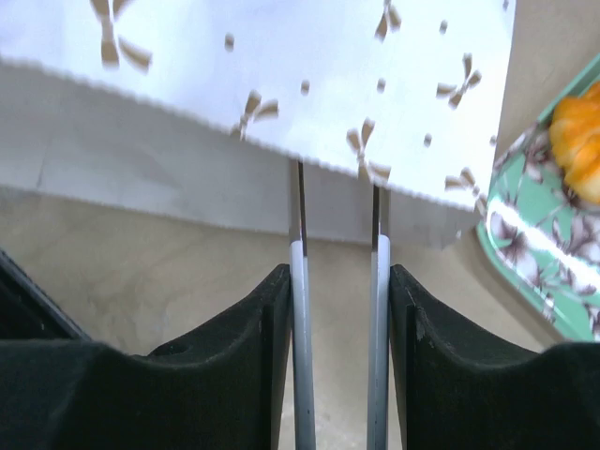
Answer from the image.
Point (105,194) appears at a camera distance of 0.25m.
Comparing point (293,132) with point (17,122), the nearer to the camera is point (293,132).
Relative to the camera, point (98,72) sits at a depth of 0.09m.
The vector from point (78,253) to point (17,122) has a length of 0.09m.
The depth of point (72,196) is 0.25m.
